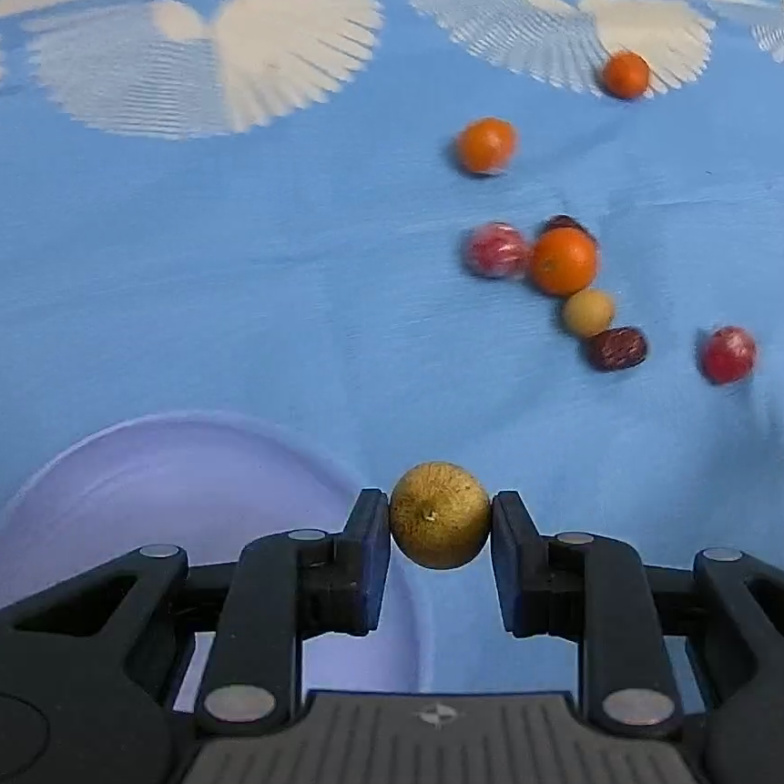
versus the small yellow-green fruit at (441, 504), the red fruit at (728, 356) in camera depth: farther
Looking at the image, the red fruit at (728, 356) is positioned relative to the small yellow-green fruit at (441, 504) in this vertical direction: up.
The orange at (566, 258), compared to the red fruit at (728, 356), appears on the left side in the image.
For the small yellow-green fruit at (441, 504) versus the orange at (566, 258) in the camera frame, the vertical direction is down.
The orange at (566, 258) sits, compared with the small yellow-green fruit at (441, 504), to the right in the photo.
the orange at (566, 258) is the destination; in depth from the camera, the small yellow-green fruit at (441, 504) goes farther
